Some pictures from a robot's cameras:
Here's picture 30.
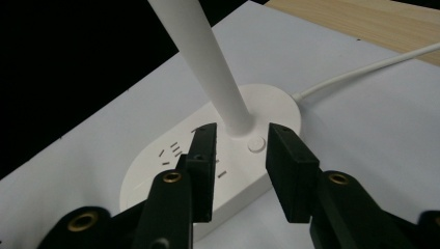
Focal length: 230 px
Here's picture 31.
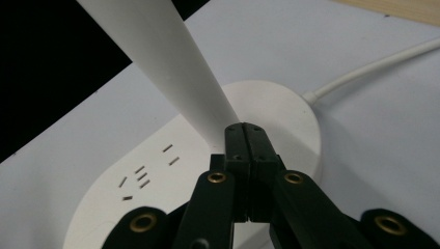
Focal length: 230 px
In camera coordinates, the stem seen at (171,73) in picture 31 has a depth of 0.08 m.
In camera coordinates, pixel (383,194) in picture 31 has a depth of 0.12 m.
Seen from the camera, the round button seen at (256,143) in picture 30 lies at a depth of 0.18 m.
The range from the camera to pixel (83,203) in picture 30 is 0.26 m.
